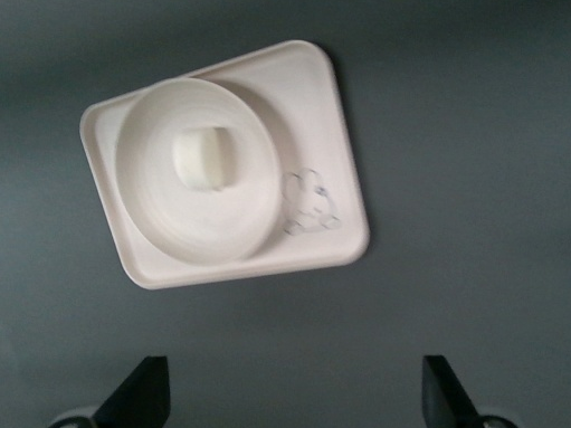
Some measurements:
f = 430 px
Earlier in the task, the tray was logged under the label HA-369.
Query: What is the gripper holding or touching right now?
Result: Nothing.
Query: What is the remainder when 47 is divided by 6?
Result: 5
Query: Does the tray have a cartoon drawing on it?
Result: Yes, it does.
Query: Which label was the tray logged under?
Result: HA-369
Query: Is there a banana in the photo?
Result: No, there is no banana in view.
Query: distance from camera to the plate at pixel (146, 188)? Reply in plain English.
Result: 0.49 m from the camera.
Query: dist pixel (198, 134) to the plate at pixel (146, 188)? Reply in plain English.
Result: Somewhere around 0.10 m.
